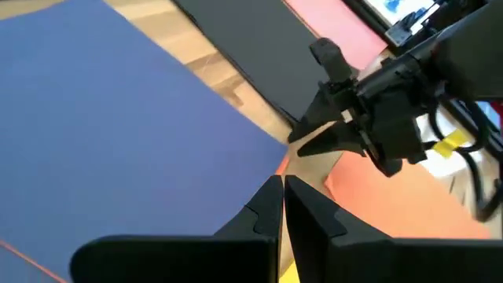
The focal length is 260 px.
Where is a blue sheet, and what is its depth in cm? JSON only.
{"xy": [135, 158], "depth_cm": 24.4}
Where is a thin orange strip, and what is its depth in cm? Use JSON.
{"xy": [42, 270], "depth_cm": 17.8}
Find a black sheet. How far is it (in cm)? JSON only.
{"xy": [254, 30], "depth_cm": 43.0}
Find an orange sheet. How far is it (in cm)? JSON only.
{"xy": [404, 203], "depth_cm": 39.8}
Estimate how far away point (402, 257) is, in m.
0.034
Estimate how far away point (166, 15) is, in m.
0.353
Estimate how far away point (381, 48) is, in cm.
65.4
